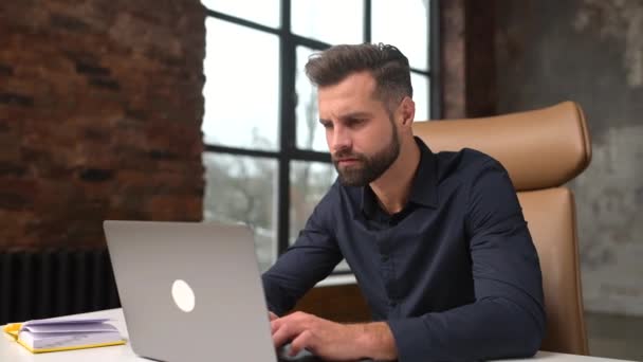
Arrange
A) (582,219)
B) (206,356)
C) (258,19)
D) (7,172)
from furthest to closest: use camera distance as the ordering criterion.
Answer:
(582,219), (258,19), (7,172), (206,356)

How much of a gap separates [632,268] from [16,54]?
164 inches

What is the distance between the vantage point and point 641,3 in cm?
488

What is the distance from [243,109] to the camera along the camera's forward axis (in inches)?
149

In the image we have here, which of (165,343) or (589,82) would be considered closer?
(165,343)

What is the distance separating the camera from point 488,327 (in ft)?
3.36

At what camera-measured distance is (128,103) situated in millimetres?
3074

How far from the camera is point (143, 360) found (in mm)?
1069

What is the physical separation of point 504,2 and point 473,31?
1.39 ft

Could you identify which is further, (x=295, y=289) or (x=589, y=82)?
(x=589, y=82)

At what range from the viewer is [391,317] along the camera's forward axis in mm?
1413

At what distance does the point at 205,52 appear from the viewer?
135 inches

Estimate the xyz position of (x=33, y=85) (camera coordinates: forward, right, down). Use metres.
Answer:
(2.74, -1.18, -0.39)

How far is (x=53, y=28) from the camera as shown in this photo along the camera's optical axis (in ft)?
9.24

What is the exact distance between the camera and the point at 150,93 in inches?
125

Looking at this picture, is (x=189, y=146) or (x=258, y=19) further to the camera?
(x=258, y=19)

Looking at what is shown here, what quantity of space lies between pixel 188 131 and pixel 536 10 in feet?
11.2

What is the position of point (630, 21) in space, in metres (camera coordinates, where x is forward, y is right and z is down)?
(4.92, 2.27, -1.17)

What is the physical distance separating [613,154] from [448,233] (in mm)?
4065

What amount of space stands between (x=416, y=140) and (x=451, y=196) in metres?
0.20

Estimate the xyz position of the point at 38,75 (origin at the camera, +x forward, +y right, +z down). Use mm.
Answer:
(2762, -1168, -435)

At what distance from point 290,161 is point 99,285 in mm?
1602

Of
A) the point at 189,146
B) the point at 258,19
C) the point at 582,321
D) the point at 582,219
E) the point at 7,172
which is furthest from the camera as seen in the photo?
the point at 582,219
